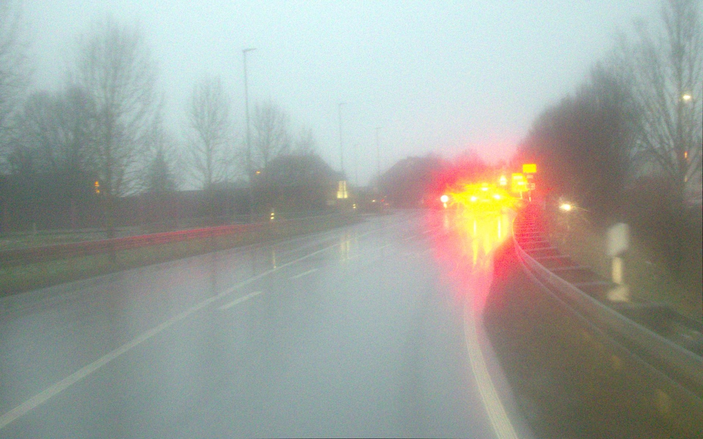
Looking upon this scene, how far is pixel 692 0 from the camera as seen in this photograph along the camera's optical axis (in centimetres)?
2450

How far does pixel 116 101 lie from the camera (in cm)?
4149

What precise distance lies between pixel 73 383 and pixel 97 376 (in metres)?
0.62

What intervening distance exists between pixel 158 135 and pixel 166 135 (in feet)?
0.91

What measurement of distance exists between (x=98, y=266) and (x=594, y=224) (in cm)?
2194

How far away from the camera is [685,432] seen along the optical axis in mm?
8254

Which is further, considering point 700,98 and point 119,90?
point 119,90

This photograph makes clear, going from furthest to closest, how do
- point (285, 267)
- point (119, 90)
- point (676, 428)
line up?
point (285, 267) > point (119, 90) > point (676, 428)

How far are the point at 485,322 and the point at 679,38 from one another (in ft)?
38.3

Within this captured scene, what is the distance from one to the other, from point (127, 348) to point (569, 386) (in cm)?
458

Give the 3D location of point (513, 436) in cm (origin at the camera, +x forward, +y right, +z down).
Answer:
(811, 106, 143)

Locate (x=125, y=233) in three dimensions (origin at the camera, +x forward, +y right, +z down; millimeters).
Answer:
(41483, -7381, 610)

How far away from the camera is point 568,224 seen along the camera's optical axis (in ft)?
27.1

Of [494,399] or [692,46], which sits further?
[692,46]

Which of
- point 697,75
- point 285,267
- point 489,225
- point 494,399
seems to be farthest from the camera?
point 489,225

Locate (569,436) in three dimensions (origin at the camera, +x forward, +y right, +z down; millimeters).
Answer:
(8196, 1437, 1439)

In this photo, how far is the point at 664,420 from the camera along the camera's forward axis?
8.69 meters

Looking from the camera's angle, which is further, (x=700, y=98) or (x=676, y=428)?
(x=700, y=98)

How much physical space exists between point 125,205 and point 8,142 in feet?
48.7

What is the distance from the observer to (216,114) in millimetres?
56590

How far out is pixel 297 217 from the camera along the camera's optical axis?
52.8 metres

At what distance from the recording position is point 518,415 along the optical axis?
8.56 m

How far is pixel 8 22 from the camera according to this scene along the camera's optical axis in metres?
27.2
